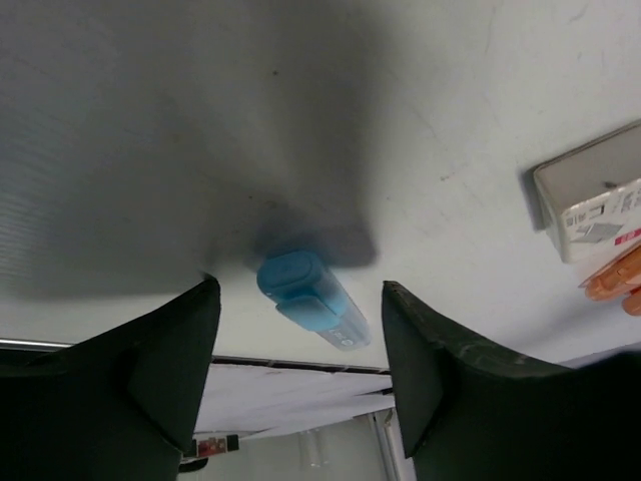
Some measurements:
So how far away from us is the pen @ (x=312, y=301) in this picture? 139mm.
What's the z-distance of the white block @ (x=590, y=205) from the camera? 108mm.
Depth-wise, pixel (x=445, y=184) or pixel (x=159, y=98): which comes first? Pixel (x=159, y=98).
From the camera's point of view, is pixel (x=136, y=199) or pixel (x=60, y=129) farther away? Pixel (x=136, y=199).
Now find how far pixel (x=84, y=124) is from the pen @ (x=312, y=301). 89mm.
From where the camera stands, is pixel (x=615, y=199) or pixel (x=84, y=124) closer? Pixel (x=84, y=124).
